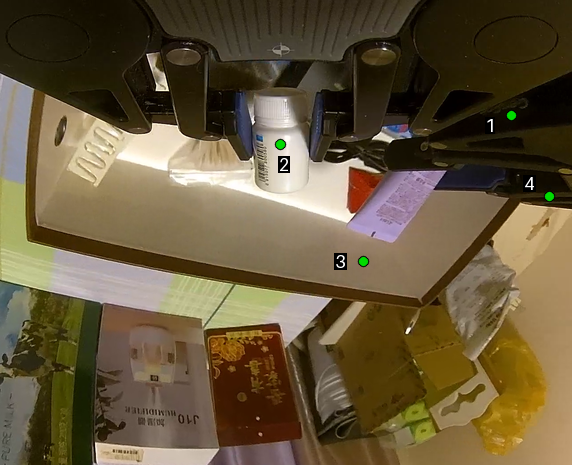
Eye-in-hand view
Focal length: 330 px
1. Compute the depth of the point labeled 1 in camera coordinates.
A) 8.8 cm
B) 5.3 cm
A
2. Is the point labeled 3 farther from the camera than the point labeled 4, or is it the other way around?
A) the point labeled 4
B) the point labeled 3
B
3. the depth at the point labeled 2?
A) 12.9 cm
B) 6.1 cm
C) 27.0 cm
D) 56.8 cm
A
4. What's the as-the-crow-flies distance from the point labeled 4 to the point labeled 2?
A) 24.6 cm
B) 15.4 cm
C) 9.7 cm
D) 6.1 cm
B
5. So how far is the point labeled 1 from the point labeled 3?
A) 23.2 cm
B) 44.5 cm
A
